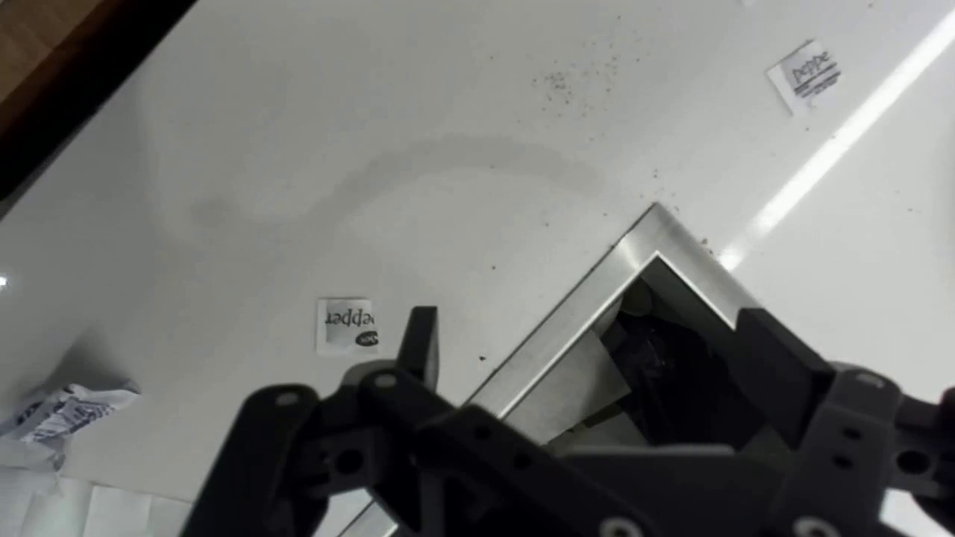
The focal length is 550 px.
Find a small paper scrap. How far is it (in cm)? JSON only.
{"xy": [803, 75], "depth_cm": 25.0}
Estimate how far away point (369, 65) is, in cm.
23.6
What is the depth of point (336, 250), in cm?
24.4
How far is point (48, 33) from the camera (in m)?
0.315
